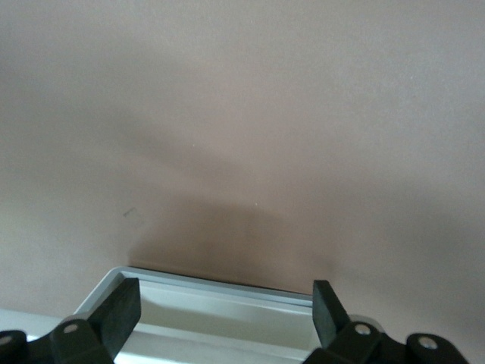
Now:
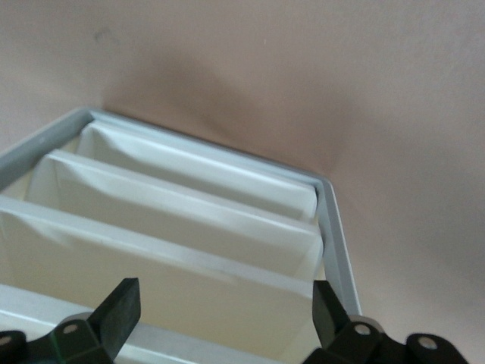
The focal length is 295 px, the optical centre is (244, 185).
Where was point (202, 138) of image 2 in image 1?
[213, 278]
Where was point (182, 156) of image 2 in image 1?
[198, 298]
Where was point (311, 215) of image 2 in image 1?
hidden
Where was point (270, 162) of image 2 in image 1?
[273, 292]
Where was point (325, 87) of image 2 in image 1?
[306, 230]
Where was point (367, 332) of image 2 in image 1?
on the gripper
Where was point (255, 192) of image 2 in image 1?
[264, 321]
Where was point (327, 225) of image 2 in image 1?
hidden
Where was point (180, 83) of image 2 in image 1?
[192, 240]
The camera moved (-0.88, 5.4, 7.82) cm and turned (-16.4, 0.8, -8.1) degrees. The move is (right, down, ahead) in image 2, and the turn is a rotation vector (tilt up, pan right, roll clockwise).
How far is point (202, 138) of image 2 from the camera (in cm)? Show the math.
Match in image 1: (213, 278)
Lens distortion: small
Without the rotation = (213, 278) rotated by (16.4, -0.8, 8.1) degrees = (204, 186)
Disparity in y = 186 − 138 = 48 px
Pixels from centre = 186 − 185 = 1 px
Depth = (focal length × move down − pixels from centre × move ahead) ÷ disparity = (295 × 5.4 − 1 × 7.82) ÷ 48 = (1593 − 7.82) ÷ 48 = 1585.18 ÷ 48 = 33.0 cm
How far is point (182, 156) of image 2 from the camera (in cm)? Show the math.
Match in image 1: (198, 298)
Lens distortion: small
Without the rotation = (198, 298) rotated by (16.4, -0.8, 8.1) degrees = (188, 202)
Disparity in y = 202 − 156 = 46 px
Pixels from centre = 202 − 185 = 17 px
Depth = (focal length × move down − pixels from centre × move ahead) ÷ disparity = (295 × 5.4 − 17 × 7.82) ÷ 46 = (1593 − 132.94) ÷ 46 = 1460.06 ÷ 46 = 31.7 cm
